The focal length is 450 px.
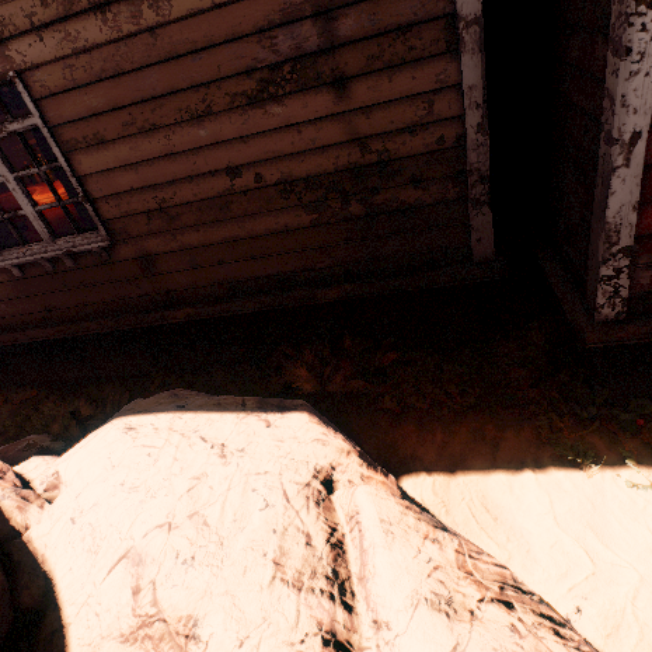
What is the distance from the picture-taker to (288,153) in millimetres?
3405

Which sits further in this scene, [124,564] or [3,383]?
[3,383]

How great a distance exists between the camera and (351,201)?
11.9 feet

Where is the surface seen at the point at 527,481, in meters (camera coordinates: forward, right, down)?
(3.40, 1.45, 1.10)

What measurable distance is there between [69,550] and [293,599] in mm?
1437

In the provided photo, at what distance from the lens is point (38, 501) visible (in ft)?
10.5

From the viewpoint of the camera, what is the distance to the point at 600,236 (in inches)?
105

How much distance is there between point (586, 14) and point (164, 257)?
11.9 ft

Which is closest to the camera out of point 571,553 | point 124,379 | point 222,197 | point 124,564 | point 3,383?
point 124,564

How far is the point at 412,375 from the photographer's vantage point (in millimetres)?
4345

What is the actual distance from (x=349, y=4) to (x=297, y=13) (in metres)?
0.34

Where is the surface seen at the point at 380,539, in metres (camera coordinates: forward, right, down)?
(2.45, 0.28, 1.10)

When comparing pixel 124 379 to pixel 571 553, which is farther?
pixel 124 379

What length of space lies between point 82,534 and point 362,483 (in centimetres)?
172

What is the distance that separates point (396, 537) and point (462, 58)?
2.95 meters

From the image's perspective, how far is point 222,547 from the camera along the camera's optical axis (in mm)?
2451

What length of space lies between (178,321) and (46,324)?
4.93ft

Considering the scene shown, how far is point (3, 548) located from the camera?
2738mm

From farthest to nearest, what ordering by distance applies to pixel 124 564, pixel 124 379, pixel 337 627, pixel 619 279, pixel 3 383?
pixel 3 383 → pixel 124 379 → pixel 619 279 → pixel 124 564 → pixel 337 627

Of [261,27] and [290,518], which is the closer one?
[290,518]

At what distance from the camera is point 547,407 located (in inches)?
151

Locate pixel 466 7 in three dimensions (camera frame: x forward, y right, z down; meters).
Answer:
(2.68, 0.87, -2.00)

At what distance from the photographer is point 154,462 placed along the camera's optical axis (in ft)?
10.1
